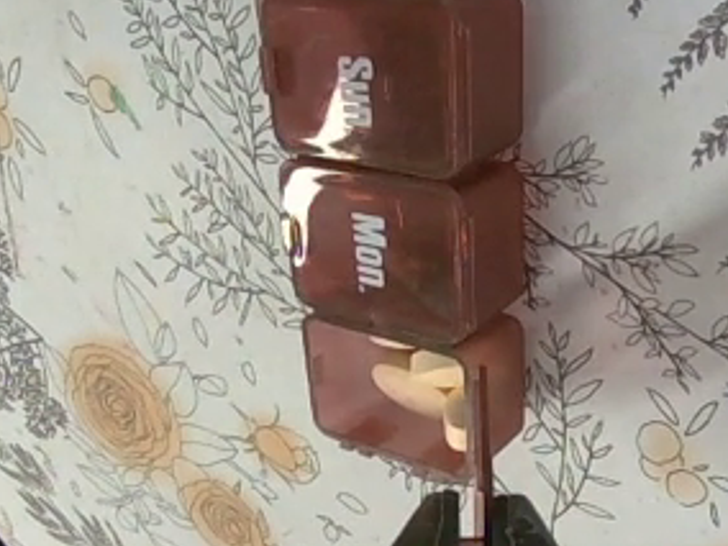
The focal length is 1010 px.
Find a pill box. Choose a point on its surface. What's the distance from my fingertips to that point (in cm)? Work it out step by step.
Where the fingertips would meet: at (472, 521), depth ≈ 14.9 cm
Pill box: at (390, 73), depth ≈ 15.1 cm
Forward = object depth − fingertip depth = 15.1 − 14.9 = 0.2 cm
Right of the fingertips ≈ -1.2 cm
Down from the fingertips ≈ -6.7 cm
Total distance = √(forward² + right² + down²) = √(0.2² + (-1.2)² + (-6.7)²) = 6.8 cm
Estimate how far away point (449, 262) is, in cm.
16.3
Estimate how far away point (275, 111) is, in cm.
16.5
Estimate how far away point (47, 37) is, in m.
0.22
